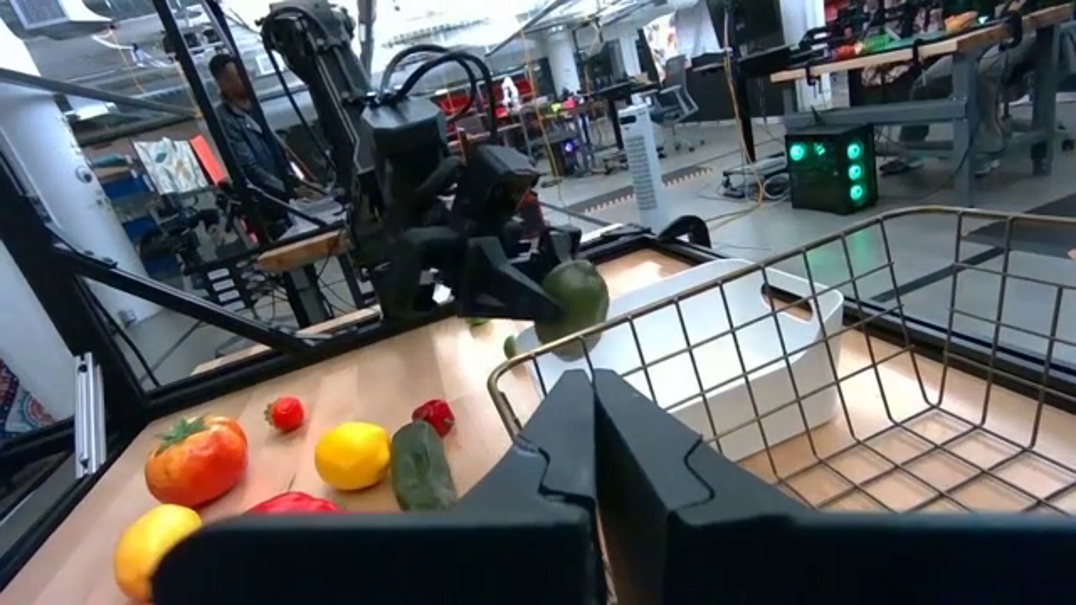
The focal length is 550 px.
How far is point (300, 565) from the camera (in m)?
0.036
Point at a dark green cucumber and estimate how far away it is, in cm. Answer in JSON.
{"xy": [424, 488], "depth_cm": 35.3}
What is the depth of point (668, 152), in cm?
508.3
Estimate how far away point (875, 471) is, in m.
0.303
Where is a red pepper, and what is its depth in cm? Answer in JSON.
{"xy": [434, 412], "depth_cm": 46.8}
